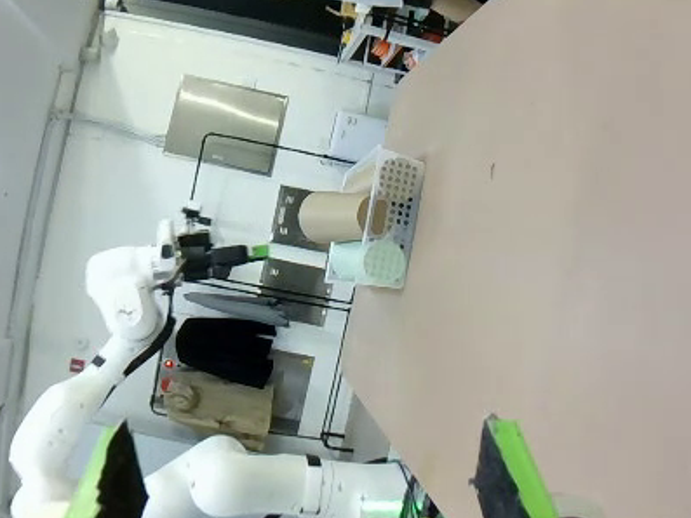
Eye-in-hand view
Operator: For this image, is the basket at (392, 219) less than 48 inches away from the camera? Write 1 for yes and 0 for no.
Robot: 1
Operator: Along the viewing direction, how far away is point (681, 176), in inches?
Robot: Roughly 13.8 inches.
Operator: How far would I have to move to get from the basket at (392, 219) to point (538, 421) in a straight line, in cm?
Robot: They're about 48.6 centimetres apart.
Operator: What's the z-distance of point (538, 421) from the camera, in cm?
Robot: 46.6 centimetres, roughly.
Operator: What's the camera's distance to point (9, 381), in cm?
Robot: Its depth is about 383.8 centimetres.
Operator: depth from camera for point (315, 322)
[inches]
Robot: Looks like 169.0 inches.
